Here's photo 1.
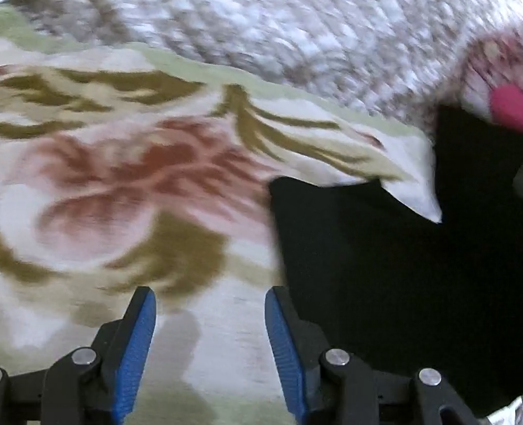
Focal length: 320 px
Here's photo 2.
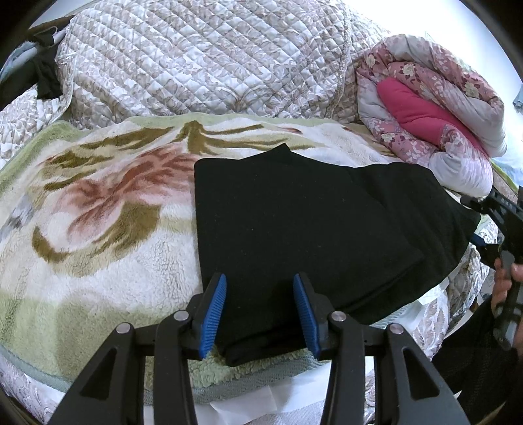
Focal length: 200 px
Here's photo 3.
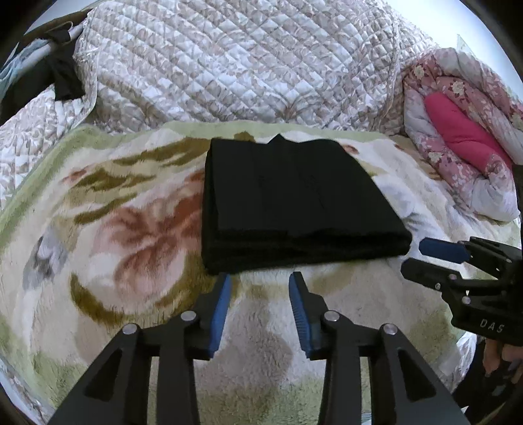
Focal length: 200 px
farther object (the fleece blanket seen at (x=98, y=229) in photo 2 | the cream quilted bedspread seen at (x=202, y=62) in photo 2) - the cream quilted bedspread
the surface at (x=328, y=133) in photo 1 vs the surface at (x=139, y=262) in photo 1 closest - the surface at (x=139, y=262) in photo 1
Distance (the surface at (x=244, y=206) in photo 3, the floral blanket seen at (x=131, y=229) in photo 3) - 136 mm
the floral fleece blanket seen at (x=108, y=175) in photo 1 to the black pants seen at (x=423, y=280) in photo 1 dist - 256 mm
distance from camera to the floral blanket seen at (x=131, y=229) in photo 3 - 193 mm
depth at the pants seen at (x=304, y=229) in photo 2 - 158 mm
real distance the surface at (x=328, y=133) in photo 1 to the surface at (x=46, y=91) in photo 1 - 314 mm
